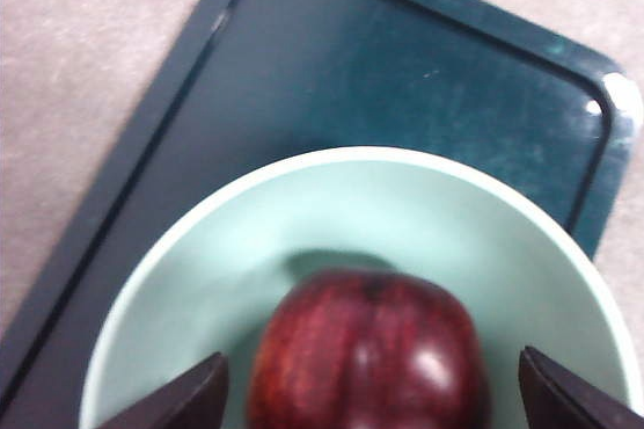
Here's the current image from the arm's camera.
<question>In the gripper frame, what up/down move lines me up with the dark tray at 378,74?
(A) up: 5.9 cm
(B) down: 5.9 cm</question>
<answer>A</answer>
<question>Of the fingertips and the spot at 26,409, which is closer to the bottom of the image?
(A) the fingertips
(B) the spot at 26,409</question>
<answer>B</answer>
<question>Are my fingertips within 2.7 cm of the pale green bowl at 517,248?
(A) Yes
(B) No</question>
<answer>B</answer>
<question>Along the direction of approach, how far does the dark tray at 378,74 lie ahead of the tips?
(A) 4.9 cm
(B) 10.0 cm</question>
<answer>B</answer>
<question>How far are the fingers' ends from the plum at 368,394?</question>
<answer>0.7 cm</answer>
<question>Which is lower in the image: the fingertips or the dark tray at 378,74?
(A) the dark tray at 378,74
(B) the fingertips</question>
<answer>B</answer>
